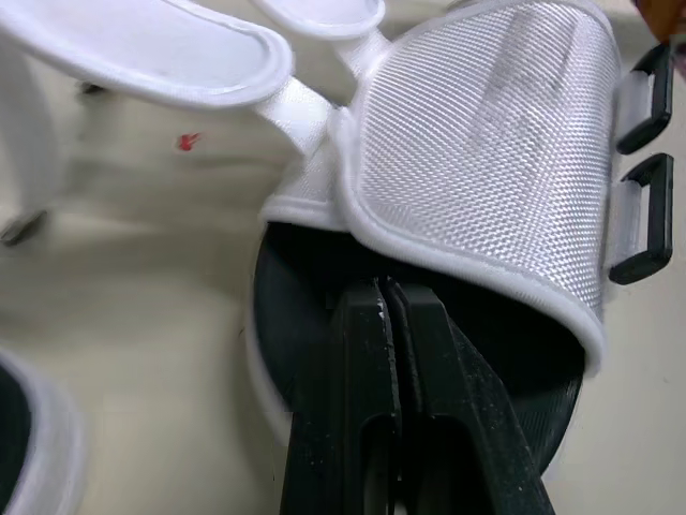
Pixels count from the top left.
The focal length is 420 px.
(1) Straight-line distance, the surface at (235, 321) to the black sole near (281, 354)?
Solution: 0.9 inches
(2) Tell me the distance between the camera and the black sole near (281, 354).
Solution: 4.1 inches
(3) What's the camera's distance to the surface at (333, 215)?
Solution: 4.3 inches
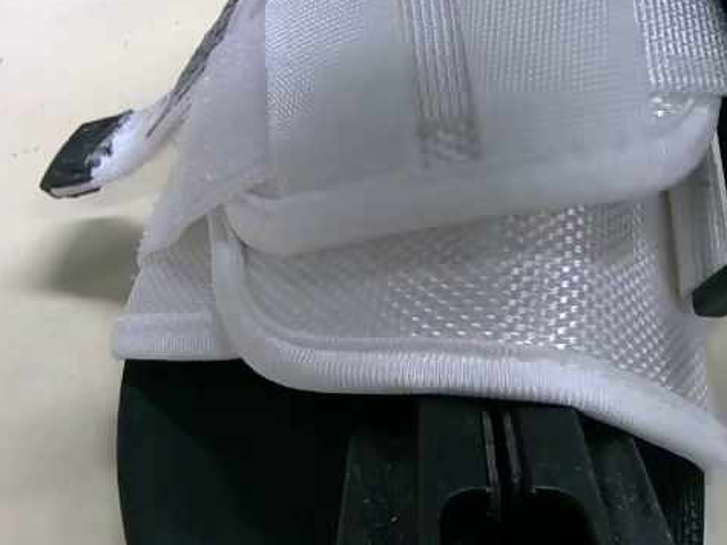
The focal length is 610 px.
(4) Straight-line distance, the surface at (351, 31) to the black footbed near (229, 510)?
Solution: 2.8 inches
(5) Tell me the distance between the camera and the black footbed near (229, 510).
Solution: 3.7 inches
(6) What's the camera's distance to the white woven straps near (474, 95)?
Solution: 2.6 inches
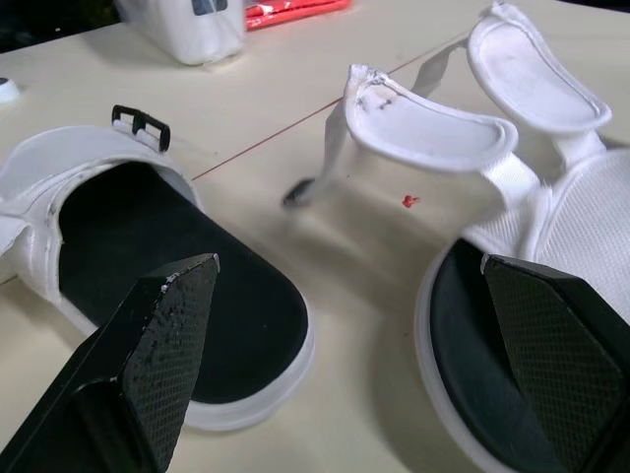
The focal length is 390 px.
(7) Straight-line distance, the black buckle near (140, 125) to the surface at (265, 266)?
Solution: 4.5 inches
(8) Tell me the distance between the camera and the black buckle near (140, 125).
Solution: 8.8 inches
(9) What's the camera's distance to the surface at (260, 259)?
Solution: 7.8 inches
